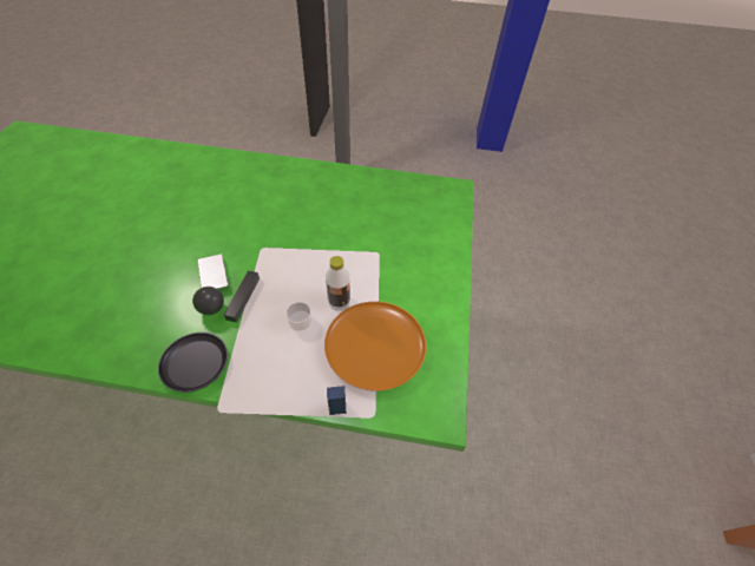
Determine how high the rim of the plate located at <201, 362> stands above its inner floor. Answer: Approximately 0.013m
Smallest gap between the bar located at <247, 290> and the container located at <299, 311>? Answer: Approximately 0.110m
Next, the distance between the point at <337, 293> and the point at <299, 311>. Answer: Approximately 0.113m
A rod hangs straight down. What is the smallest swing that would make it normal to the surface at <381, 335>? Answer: Approximately 0°
